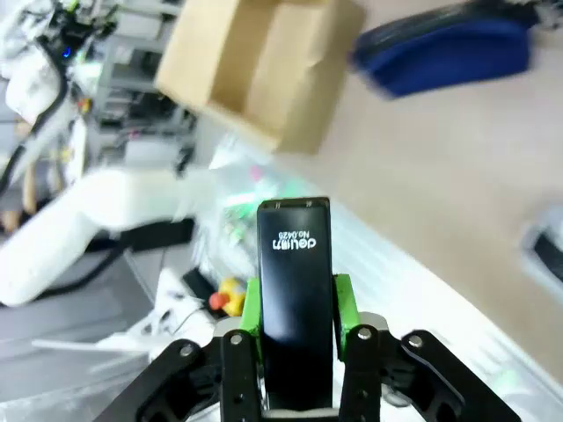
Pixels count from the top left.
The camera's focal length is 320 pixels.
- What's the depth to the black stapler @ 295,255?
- about 11.7cm
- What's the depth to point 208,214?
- about 71.9cm
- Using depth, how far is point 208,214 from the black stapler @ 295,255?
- about 62.5cm
